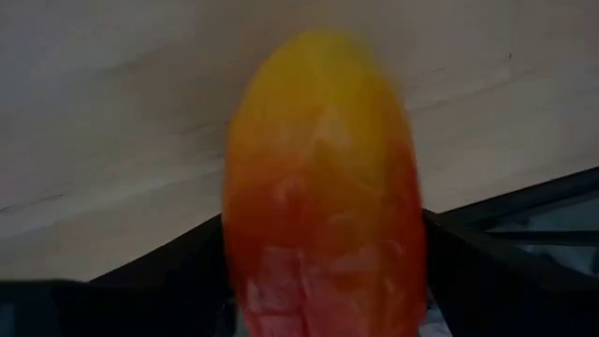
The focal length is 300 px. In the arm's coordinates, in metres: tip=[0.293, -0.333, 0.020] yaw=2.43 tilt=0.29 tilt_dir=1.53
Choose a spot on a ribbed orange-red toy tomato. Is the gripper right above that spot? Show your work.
Ribbed orange-red toy tomato: at (325, 227)
Where the gripper would land: (329, 224)
Error right in the image ~ -0.008 m
Error up in the image ~ 0.022 m
Image right, in the arm's axes = (cos(yaw), sin(yaw)) = (cos(2.43), sin(2.43)) = (-0.757, 0.653)
Image up, in the arm's axes = (-sin(yaw), cos(yaw)) = (-0.653, -0.757)
Move = error right * image right + error up * image up = -0.008 * (-0.757, 0.653) + 0.022 * (-0.653, -0.757) = (-0.008, -0.022) m
Target = tip + move = (0.293, -0.333) + (-0.008, -0.022) = (0.285, -0.355) m
Distance to move = sqrt((-0.008)**2 + (-0.022)**2) = 0.023 m
Lined up (within 0.02 m)? 0.023 >= 0.02, so no
